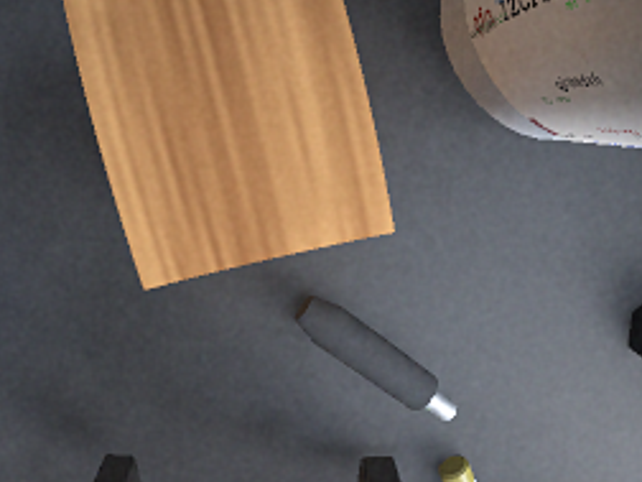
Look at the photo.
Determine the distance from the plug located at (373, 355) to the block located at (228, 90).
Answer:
About 65 millimetres.
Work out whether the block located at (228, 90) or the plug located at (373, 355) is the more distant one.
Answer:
The plug.
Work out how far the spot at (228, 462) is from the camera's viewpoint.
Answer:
About 115 millimetres.
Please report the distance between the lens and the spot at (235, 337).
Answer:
About 107 millimetres.
